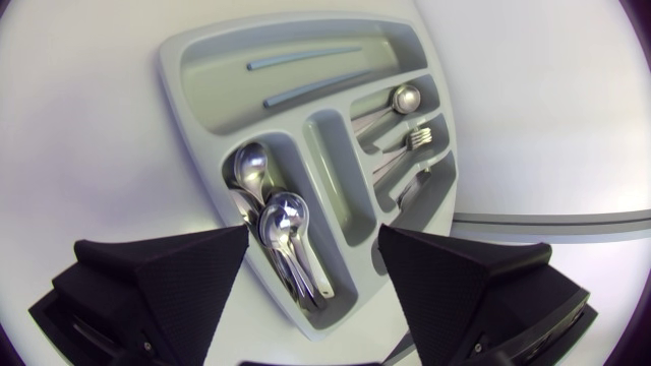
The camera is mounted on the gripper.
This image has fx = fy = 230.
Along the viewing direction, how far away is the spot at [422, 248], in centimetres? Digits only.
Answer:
6.5
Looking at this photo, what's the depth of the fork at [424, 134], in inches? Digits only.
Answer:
13.6
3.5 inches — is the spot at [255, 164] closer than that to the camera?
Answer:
No
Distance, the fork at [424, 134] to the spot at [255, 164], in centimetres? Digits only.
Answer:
29.2
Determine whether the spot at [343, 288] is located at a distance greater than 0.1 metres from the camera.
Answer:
Yes
